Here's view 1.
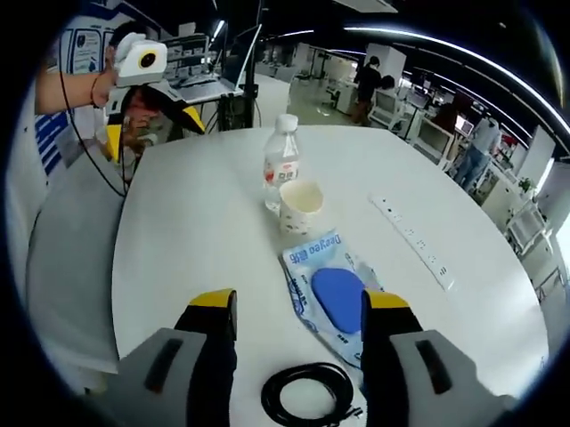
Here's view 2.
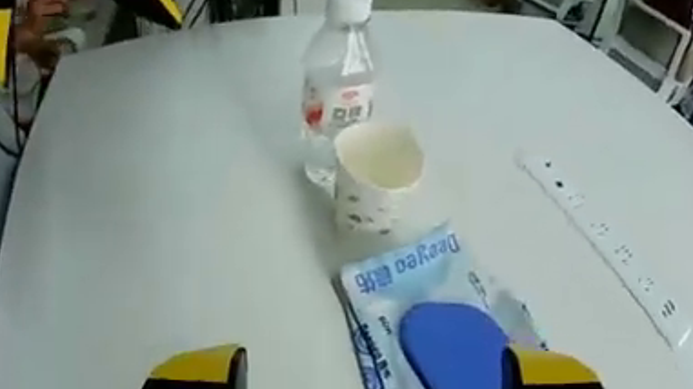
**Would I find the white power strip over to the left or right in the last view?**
Right.

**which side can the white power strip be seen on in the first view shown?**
Right.

